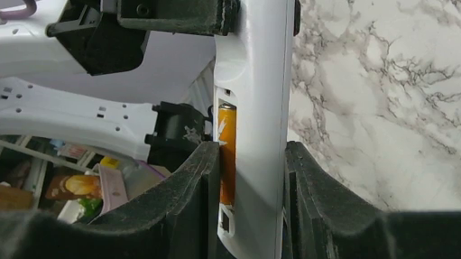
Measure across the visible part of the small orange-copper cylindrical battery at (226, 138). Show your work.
Actual size: about 4.0 cm
Edge pixels: (226, 103), (226, 204)
Apparent size = 204 - 103 = 101 px
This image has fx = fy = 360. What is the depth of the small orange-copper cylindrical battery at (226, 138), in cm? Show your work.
Distance = focal length * actual size / apparent size = 360 * 4.0 / 101 = 14.3 cm
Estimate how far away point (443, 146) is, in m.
0.336
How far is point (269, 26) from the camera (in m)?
0.122
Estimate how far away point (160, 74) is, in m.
0.748
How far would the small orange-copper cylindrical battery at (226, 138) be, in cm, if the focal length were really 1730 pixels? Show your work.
Distance = focal length * actual size / apparent size = 1730 * 4.0 / 101 = 68.5 cm
